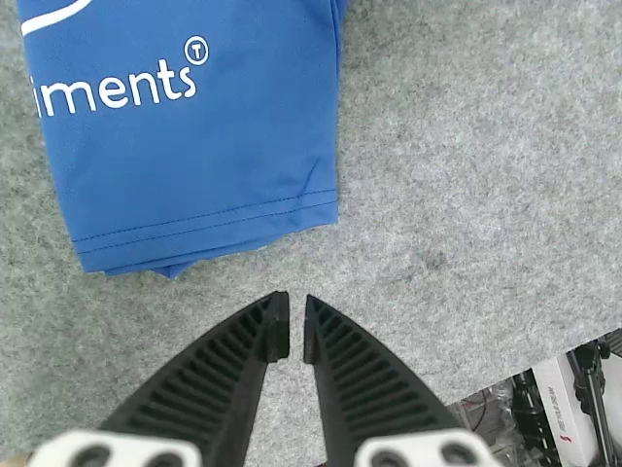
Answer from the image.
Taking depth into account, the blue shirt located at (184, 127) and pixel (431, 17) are 14.5cm apart.
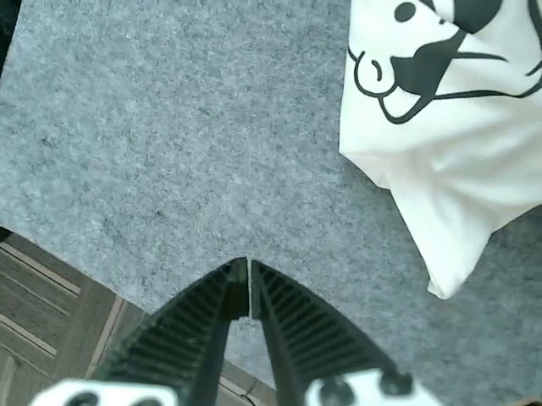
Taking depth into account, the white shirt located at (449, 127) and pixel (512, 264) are 10.7cm apart.
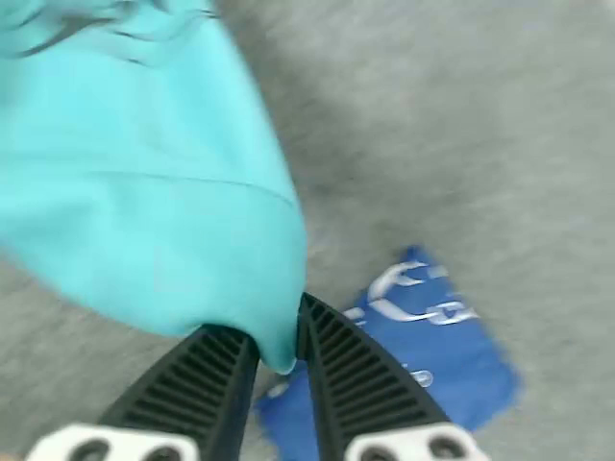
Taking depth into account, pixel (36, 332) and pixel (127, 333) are 5.0cm apart.
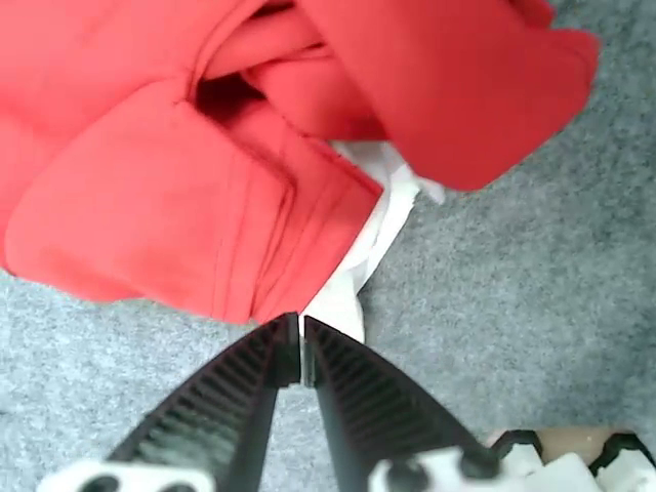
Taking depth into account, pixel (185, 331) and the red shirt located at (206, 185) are 11.9cm apart.
